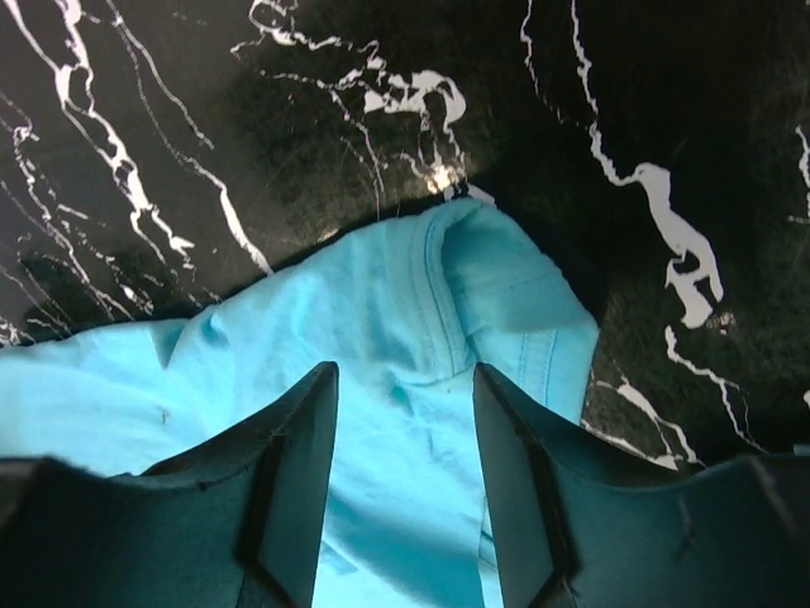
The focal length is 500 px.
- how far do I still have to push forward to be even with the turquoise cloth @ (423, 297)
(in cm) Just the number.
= 2
